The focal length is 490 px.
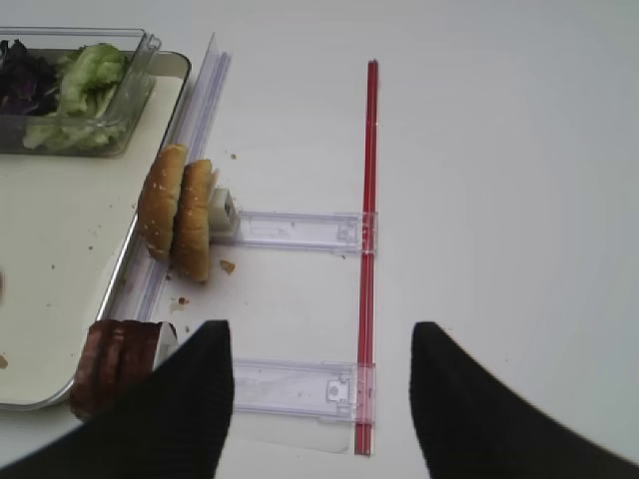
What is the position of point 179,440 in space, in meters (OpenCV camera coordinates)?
(-0.024, 0.036, 0.081)

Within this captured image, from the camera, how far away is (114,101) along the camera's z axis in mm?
437

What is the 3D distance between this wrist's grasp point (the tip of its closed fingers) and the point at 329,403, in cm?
22.2

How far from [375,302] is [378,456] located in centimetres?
10.5

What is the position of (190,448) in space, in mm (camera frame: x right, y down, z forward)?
(-24, 40, 88)

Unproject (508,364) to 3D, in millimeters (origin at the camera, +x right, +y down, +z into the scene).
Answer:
(128, 96, 337)

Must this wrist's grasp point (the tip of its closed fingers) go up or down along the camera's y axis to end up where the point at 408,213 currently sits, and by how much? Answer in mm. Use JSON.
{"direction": "up", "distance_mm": 43}

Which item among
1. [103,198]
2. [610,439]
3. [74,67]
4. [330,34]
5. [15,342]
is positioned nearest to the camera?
[610,439]

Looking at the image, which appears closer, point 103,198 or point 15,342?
point 15,342

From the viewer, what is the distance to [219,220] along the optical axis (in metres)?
0.379

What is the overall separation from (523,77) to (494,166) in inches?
5.32

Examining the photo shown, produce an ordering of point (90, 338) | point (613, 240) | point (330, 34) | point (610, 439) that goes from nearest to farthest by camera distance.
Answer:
1. point (90, 338)
2. point (610, 439)
3. point (613, 240)
4. point (330, 34)

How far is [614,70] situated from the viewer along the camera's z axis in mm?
517

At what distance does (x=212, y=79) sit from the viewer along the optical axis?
52.1 cm

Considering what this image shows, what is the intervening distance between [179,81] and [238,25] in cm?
11.5

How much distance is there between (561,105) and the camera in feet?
1.598

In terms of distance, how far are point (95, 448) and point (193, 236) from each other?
26.5cm

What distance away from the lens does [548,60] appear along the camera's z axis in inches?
20.81

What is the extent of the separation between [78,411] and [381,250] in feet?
0.768

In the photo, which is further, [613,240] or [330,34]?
[330,34]

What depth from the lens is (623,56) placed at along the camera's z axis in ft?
1.740

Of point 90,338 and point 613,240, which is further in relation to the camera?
point 613,240

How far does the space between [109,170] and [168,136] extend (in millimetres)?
61

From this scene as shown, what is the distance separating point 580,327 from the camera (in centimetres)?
35.2

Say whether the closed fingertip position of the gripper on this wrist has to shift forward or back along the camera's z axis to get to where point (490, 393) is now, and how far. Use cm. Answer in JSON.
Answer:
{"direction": "back", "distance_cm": 3.6}

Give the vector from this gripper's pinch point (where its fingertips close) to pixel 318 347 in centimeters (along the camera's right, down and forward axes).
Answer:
(-0.3, 5.5, 22.7)

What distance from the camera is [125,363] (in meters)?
0.286
